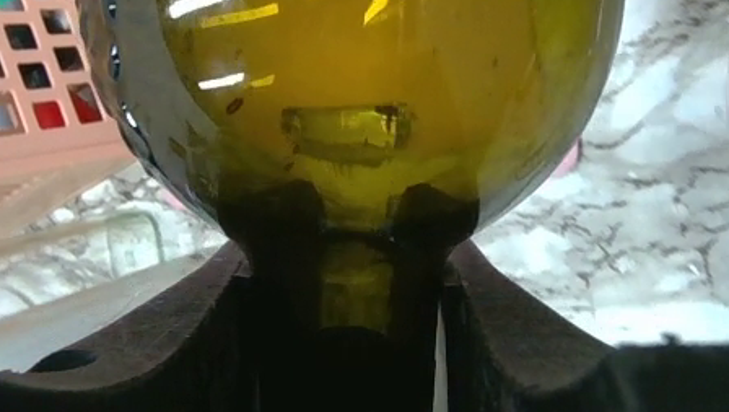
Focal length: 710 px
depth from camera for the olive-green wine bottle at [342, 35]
The distance from the camera to the olive-green wine bottle at [342, 35] is 8.5 centimetres.
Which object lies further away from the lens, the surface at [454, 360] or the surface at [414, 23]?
When the surface at [454, 360] and the surface at [414, 23] are compared by camera distance, the farther is the surface at [454, 360].
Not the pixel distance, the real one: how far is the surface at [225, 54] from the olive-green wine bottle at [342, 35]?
Taking depth into account, the surface at [225, 54] and the olive-green wine bottle at [342, 35] are 1.5 centimetres apart.
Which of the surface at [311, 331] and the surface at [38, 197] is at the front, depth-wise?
Of the two, the surface at [311, 331] and the surface at [38, 197], the one nearest the camera is the surface at [311, 331].
